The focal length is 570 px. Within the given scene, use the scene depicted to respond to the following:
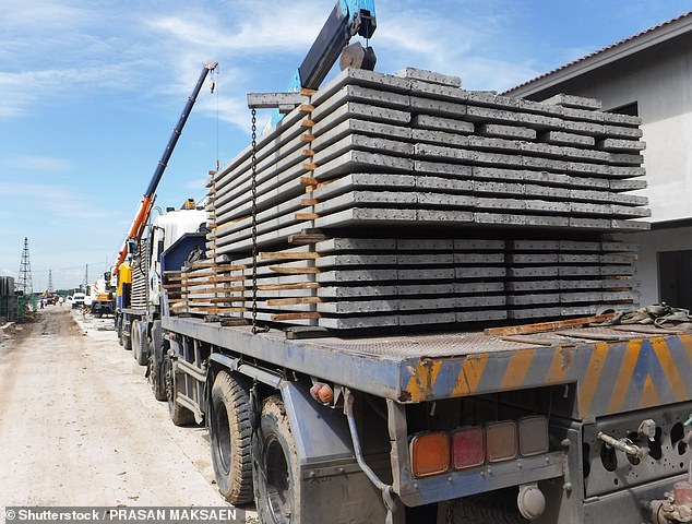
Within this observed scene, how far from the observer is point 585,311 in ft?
14.3

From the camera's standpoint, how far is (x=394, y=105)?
354cm

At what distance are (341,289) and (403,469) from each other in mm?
1347

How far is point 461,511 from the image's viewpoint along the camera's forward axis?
3078 mm

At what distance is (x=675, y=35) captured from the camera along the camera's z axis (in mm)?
8148

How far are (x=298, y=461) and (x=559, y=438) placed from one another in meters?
1.33

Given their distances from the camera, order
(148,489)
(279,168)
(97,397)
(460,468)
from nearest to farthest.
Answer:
(460,468) < (279,168) < (148,489) < (97,397)

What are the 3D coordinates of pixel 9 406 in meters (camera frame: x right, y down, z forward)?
(-5.61, 2.41, 9.48)

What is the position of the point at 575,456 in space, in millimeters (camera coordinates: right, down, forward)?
(1087, 922, 2693)

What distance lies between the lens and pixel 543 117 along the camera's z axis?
160 inches

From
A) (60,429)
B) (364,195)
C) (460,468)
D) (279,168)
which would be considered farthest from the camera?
(60,429)

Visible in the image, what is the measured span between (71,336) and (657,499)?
26.7m

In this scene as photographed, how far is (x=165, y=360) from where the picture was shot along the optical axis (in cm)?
925

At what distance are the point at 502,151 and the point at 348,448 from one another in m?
2.22

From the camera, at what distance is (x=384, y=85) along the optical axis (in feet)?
11.5

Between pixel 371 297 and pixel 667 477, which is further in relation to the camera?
pixel 371 297

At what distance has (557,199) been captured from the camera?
4133 mm

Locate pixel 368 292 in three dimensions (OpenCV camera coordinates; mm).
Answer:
(141, 189, 3588)

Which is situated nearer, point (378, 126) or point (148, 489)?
point (378, 126)

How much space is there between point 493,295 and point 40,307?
78724mm

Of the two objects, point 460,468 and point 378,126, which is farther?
point 378,126

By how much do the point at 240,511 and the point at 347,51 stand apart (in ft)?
13.1

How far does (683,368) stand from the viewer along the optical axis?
9.93ft
